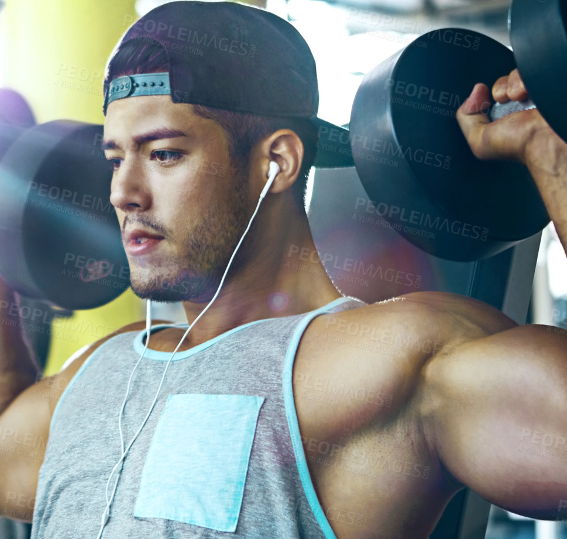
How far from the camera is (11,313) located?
4.62 feet

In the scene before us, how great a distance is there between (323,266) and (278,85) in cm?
26

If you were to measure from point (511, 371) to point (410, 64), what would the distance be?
1.18 feet

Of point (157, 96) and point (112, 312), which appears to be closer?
point (157, 96)

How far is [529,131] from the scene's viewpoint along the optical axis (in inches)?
30.9

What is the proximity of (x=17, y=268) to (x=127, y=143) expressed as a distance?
0.30m

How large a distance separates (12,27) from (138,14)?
0.25 metres

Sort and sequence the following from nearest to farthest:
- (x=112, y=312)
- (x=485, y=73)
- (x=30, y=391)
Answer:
(x=485, y=73)
(x=30, y=391)
(x=112, y=312)

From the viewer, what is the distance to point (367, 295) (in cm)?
117

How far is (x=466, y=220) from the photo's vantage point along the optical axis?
889 millimetres

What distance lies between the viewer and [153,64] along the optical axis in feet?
3.62

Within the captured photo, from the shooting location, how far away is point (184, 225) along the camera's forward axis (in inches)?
43.3

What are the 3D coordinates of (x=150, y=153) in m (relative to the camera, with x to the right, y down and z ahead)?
(-0.19, -0.16, 1.11)

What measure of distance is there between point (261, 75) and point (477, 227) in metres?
0.38

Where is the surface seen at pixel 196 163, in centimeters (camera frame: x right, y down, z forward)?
(-12, -15, 108)

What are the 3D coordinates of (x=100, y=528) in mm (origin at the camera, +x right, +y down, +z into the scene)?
(-238, 338, 1057)

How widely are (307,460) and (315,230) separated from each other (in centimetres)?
35

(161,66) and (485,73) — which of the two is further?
(161,66)

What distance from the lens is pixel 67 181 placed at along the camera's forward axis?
1264mm

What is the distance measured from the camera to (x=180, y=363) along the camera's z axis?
1106 millimetres

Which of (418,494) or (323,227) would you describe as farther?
(323,227)

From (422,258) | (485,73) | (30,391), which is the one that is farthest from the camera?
(30,391)

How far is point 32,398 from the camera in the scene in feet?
4.33
